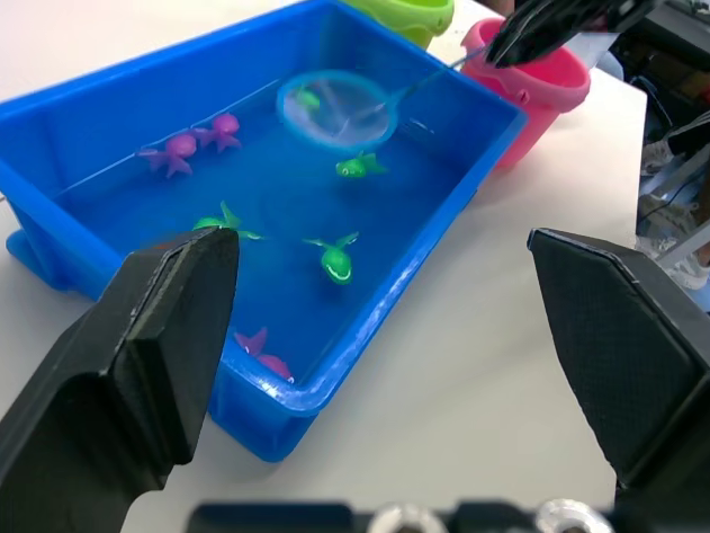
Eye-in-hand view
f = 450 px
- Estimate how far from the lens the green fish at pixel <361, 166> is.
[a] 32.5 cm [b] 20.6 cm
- a
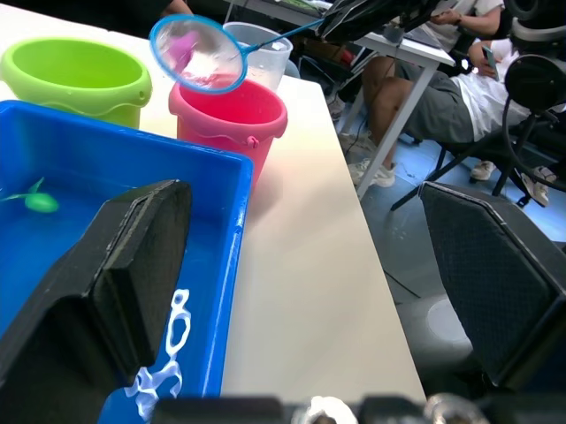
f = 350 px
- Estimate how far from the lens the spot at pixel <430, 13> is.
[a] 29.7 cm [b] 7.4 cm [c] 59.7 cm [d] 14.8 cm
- a
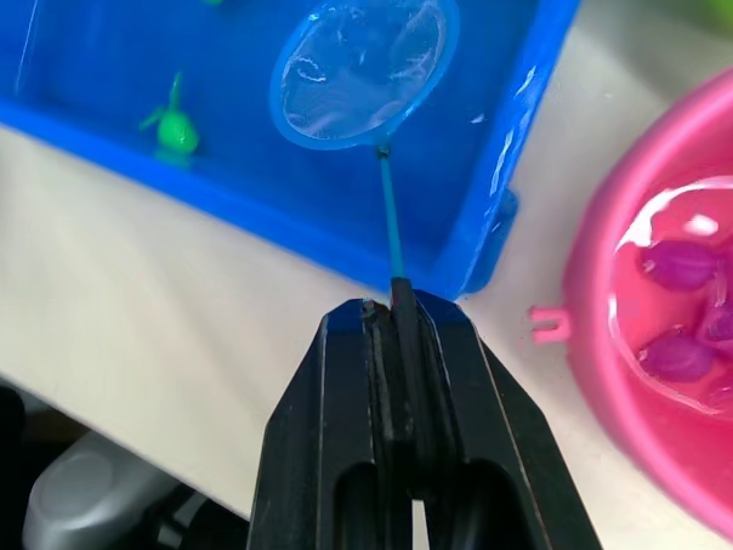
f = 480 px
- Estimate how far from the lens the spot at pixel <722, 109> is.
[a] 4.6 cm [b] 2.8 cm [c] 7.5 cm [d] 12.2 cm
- d
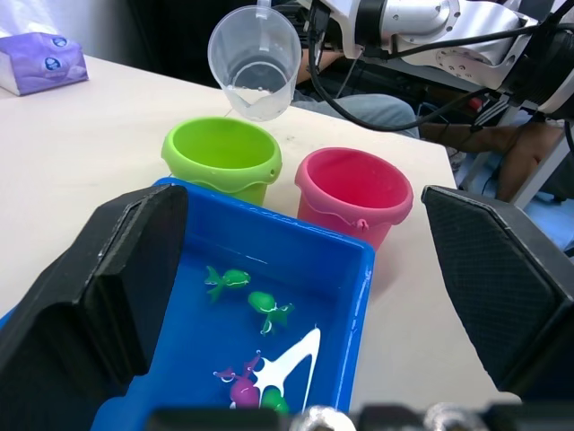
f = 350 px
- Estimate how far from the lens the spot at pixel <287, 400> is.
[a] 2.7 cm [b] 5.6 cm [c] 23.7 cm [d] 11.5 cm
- c
